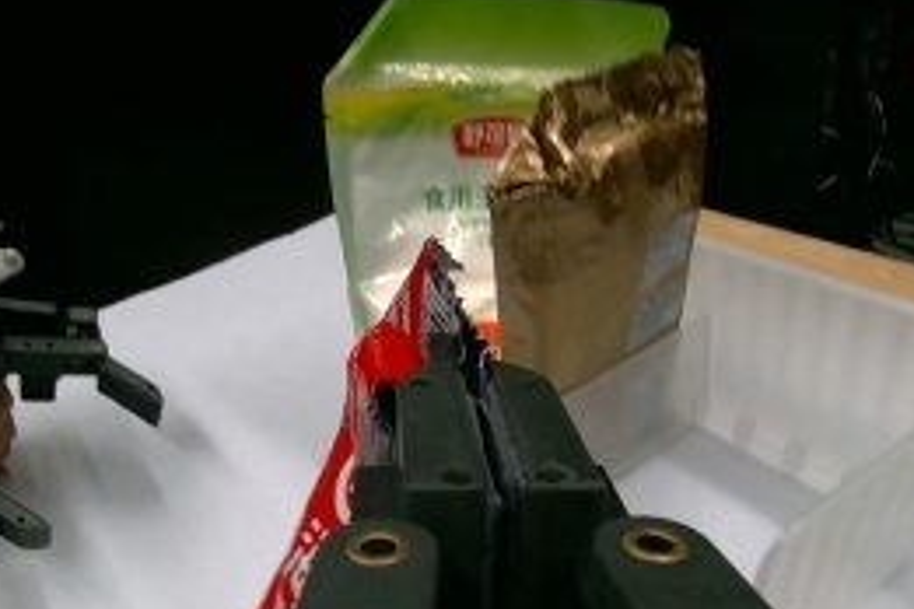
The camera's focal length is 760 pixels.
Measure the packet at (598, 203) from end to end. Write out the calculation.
Actual size ~ 11.1 cm
Endpoints: (598, 75), (598, 372)
Apparent size = 372 - 75 = 297 px
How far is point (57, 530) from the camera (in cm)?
39.2
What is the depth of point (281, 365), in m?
0.484
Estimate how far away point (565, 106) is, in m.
0.242
